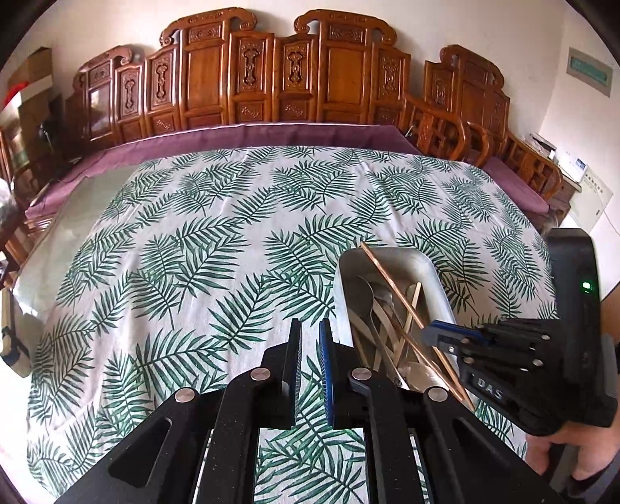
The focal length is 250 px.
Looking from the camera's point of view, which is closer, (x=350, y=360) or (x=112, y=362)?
(x=350, y=360)

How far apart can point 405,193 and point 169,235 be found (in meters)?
0.467

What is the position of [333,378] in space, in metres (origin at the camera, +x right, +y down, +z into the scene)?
(0.008, 0.043, 0.076)

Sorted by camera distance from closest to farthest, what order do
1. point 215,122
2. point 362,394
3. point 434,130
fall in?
1. point 362,394
2. point 434,130
3. point 215,122

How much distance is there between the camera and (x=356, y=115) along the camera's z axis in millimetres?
1119

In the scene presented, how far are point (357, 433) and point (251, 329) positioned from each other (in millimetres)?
163

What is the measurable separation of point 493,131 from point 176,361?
1.865 metres

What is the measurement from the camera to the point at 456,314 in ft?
0.956

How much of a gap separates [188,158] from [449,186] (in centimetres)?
67.8

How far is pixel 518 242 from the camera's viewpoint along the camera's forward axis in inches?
16.61

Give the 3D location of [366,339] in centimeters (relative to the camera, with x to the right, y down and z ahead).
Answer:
(6.2, 9.5, 25.3)

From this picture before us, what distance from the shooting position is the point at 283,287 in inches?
12.11

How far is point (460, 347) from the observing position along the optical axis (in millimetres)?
149

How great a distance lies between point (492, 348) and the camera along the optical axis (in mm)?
132

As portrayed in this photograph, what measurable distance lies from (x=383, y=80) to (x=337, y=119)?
342mm

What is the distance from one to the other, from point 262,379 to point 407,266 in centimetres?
27.7

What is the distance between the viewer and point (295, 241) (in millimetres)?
366

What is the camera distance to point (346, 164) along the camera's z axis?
21.72 inches

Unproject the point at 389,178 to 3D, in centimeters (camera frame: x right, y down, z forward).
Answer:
(18.0, -16.8, 52.4)

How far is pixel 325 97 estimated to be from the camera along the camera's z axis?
1.057 meters

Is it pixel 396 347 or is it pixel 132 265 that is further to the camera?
pixel 132 265

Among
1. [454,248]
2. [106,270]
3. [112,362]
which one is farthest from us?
[454,248]

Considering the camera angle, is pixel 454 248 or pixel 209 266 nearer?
pixel 209 266
